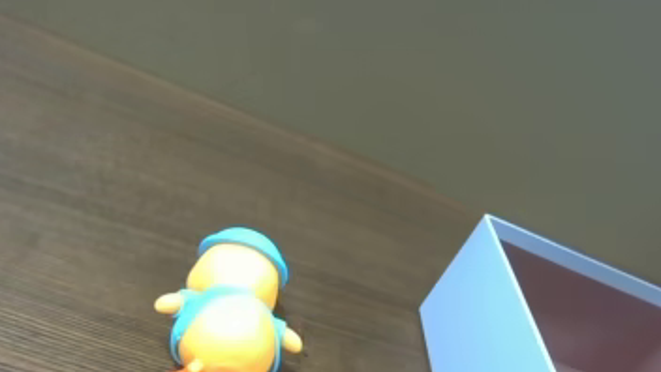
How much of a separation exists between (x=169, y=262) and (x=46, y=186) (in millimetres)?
93

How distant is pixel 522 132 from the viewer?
631 millimetres

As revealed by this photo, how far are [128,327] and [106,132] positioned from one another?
0.202 meters

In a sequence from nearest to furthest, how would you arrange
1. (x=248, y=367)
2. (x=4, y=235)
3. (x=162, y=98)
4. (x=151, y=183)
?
(x=248, y=367), (x=4, y=235), (x=151, y=183), (x=162, y=98)

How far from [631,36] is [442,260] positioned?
0.282 metres

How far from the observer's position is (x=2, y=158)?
384 millimetres

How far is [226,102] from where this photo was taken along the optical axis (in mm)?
608

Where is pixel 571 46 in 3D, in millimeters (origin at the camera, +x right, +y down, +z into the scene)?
(227, -131, 590)

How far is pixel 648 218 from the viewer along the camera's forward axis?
0.685 m

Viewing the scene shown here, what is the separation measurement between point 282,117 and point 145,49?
0.474ft

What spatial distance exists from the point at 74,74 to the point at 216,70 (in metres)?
0.131

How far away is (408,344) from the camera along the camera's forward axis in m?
0.405

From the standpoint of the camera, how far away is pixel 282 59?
1.935 ft

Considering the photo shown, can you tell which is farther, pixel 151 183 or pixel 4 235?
pixel 151 183

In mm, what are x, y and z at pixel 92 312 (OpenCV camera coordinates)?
(-124, 66, 310)

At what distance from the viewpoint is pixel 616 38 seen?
0.588m

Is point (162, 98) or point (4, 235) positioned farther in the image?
point (162, 98)

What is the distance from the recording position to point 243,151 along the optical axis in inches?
21.14

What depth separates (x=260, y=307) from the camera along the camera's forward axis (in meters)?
0.300

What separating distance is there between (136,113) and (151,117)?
0.013 m

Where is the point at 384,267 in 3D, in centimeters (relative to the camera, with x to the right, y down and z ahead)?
(4.1, 6.4, 47.5)

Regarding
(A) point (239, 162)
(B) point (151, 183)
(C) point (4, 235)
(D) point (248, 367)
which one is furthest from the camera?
(A) point (239, 162)

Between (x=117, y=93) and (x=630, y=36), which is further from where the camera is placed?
(x=630, y=36)
